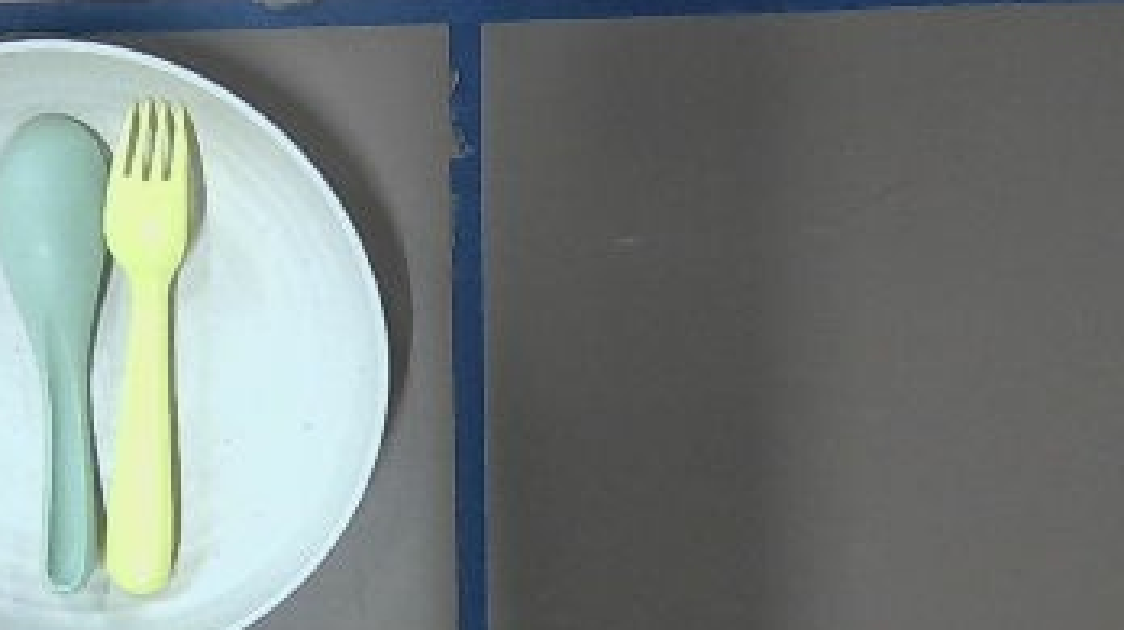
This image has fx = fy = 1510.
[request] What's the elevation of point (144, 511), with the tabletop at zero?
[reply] Around 0.017 metres
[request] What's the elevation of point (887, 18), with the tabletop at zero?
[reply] Around 0.000 metres
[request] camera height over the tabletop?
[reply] Around 0.472 metres
